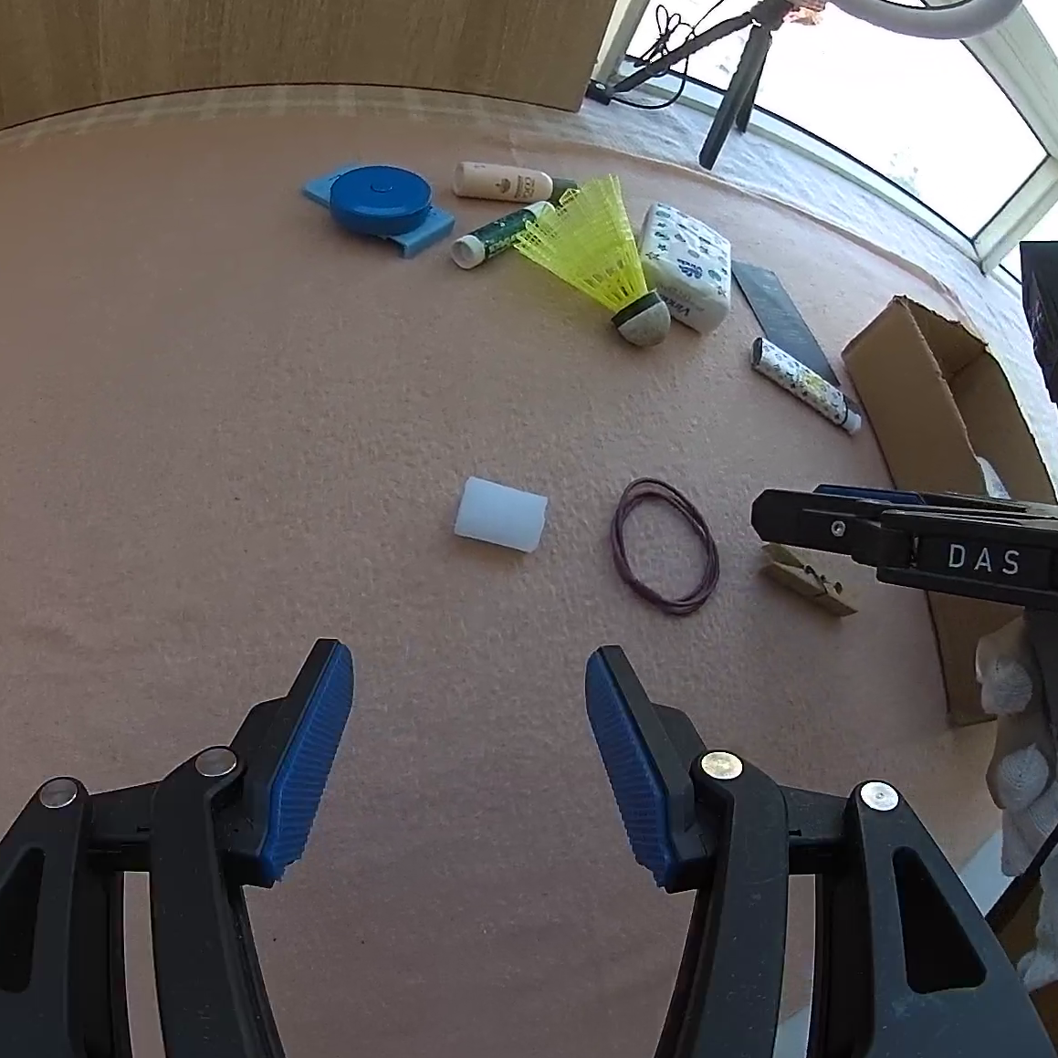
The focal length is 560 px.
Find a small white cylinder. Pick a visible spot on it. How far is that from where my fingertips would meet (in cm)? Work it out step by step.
Where the fingertips would meet: pixel (468, 654), depth ≈ 13.1 cm
Small white cylinder: pixel (504, 515), depth ≈ 18.9 cm
Ahead = object depth - fingertip depth = 18.9 - 13.1 = 5.8 cm
Right of the fingertips ≈ 1.2 cm
Down from the fingertips ≈ -3.2 cm
Straight-line distance = sqrt(ahead^2 + right^2 + down^2) = sqrt(5.8^2 + 1.2^2 + (-3.2)^2) = 6.7 cm
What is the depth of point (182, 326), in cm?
20.5
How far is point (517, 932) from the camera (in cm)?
14.1
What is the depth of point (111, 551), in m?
0.162
